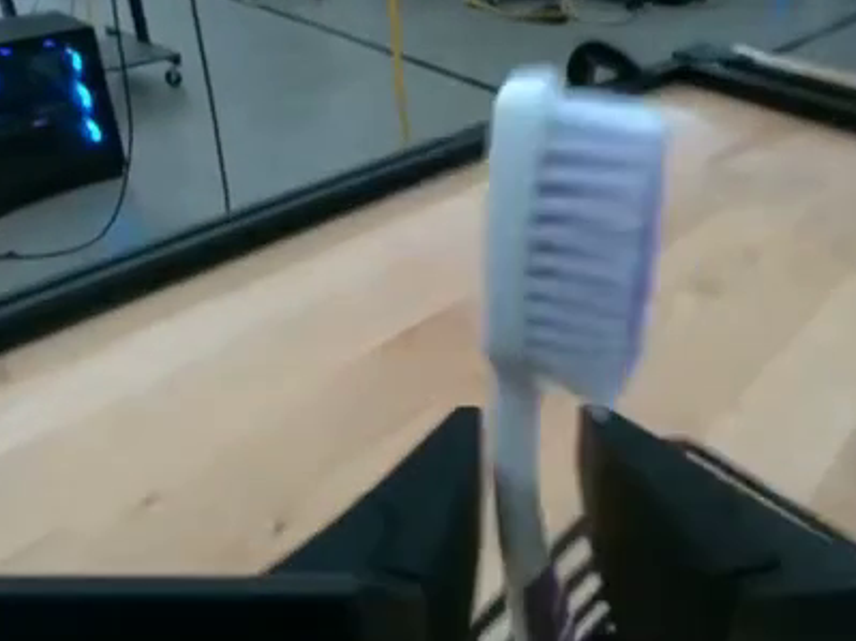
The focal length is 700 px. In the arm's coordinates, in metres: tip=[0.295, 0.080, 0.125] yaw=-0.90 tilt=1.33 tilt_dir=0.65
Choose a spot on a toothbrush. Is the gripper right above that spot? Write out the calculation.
Toothbrush: at (567, 236)
Spot straight below the gripper: (524, 427)
Error right in the image ≈ 0.000 m
Error up in the image ≈ -0.003 m
Image right, in the arm's axes = (cos(yaw), sin(yaw)) = (cos(-0.90), sin(-0.90)) = (0.622, -0.783)
Image up, in the arm's axes = (-sin(yaw), cos(yaw)) = (0.783, 0.622)
Move = error right × image right + error up × image up = 0.000 × (0.622, -0.783) + (-0.003) × (0.783, 0.622) = (-0.002, -0.002) m
Goal = tip + move = (0.295, 0.080) + (-0.002, -0.002) = (0.293, 0.078) m
Length of the move = √((-0.002)² + (-0.002)²) = 0.003 m
Lined up (within 0.02 m)? 0.003 < 0.02, so yes
